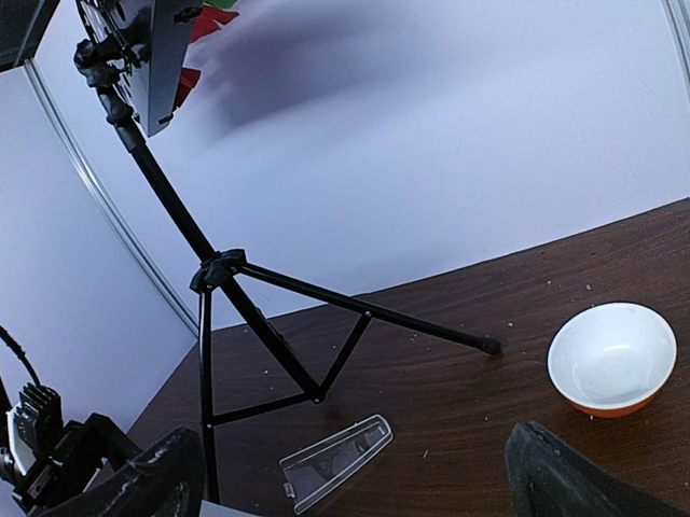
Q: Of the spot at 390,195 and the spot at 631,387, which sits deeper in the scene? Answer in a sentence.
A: When the spot at 390,195 and the spot at 631,387 are compared by camera distance, the farther is the spot at 390,195.
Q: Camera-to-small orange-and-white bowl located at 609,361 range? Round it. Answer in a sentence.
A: The z-distance from the camera to the small orange-and-white bowl located at 609,361 is 11 in.
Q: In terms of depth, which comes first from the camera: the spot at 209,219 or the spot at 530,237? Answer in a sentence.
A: When the spot at 209,219 and the spot at 530,237 are compared by distance to the camera, the closer is the spot at 530,237.
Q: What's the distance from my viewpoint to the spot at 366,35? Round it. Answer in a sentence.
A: The distance from the camera to the spot at 366,35 is 18 in.
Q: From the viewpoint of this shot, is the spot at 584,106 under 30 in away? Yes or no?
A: Yes
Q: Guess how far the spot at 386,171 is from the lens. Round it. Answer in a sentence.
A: The distance between the lens and the spot at 386,171 is 22 in.
